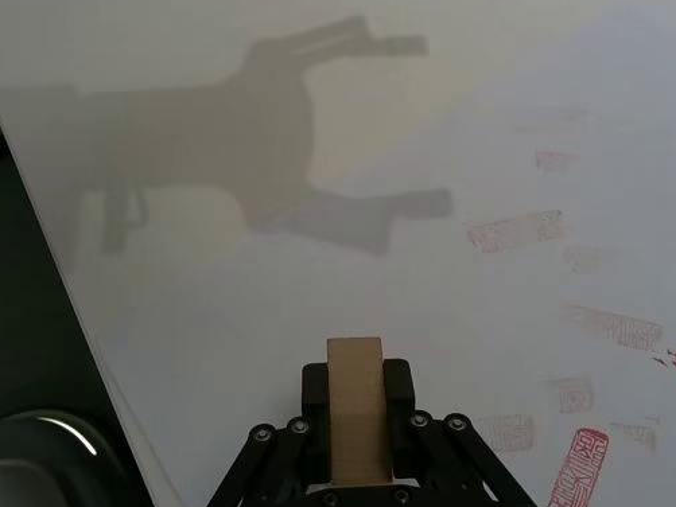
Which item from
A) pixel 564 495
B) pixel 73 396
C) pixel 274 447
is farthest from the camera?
pixel 73 396

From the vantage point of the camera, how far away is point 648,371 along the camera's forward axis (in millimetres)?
206

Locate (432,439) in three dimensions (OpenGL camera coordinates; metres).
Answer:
(0.025, -0.049, -0.141)

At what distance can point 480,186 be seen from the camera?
0.773 feet

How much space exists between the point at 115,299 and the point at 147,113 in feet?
0.300

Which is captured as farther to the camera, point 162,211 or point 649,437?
point 162,211

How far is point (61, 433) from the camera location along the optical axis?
0.698 metres

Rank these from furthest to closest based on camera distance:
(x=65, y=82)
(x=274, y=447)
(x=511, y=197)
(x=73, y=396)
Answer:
(x=73, y=396), (x=65, y=82), (x=511, y=197), (x=274, y=447)

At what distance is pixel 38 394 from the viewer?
3.226 feet

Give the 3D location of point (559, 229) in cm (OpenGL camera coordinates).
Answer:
(9.6, 1.1, -22.8)

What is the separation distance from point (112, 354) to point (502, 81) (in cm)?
21.5

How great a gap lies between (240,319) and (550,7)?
219mm

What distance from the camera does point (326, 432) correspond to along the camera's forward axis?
14.9cm

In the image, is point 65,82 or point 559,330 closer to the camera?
point 559,330

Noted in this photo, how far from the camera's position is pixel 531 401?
204 millimetres

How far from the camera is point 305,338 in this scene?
21.4 centimetres

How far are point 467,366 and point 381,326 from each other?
3.7 centimetres

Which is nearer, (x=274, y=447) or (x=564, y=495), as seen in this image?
(x=274, y=447)

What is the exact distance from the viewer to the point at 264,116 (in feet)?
0.819

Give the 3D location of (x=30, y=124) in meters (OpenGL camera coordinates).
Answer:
(-0.148, 0.062, -0.253)

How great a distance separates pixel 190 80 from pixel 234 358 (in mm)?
138

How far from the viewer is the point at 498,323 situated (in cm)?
21.4
